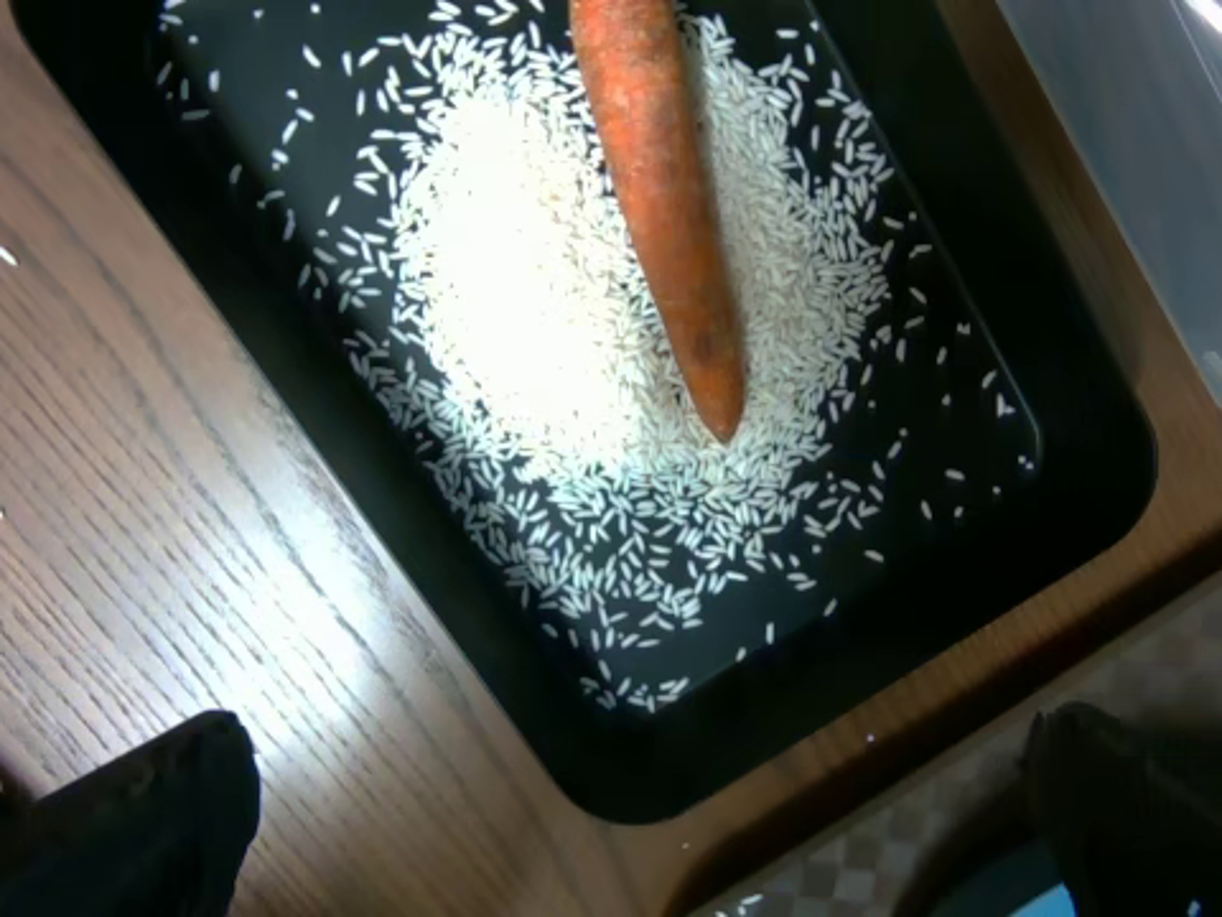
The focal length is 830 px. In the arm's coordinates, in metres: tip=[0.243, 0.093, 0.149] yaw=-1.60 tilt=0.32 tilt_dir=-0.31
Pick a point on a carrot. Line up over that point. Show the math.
Carrot: pixel (627, 42)
Going straight down, the gripper lands at: (586, 496)
Gap right in the image ~ 0.008 m
Gap up in the image ~ 0.120 m
Image right, in the arm's axes = (cos(yaw), sin(yaw)) = (cos(-1.60), sin(-1.60)) = (-0.029, -1.000)
Image up, in the arm's axes = (-sin(yaw), cos(yaw)) = (1.000, -0.029)
Move = gap right * image right + gap up * image up = 0.008 * (-0.029, -1.000) + 0.120 * (1.000, -0.029) = (0.120, -0.011) m
Target = tip + move = (0.243, 0.093) + (0.120, -0.011) = (0.363, 0.082) m
Distance to move = sqrt(0.120**2 + (-0.011)**2) = 0.121 m
Lined up already (within 0.02 m)? 0.121 >= 0.02, so no
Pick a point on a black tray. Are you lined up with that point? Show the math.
Black tray: pixel (640, 765)
Going straight down, the gripper lands at: (586, 496)
Gap right in the image ~ 0.016 m
Gap up in the image ~ -0.081 m
Image right, in the arm's axes = (cos(yaw), sin(yaw)) = (cos(-1.60), sin(-1.60)) = (-0.029, -1.000)
Image up, in the arm's axes = (-sin(yaw), cos(yaw)) = (1.000, -0.029)
Move = gap right * image right + gap up * image up = 0.016 * (-0.029, -1.000) + (-0.081) * (1.000, -0.029) = (-0.081, -0.014) m
Target = tip + move = (0.243, 0.093) + (-0.081, -0.014) = (0.162, 0.079) m
Distance to move = sqrt((-0.081)**2 + (-0.014)**2) = 0.082 m
Lined up (within 0.02 m)? 0.082 >= 0.02, so no
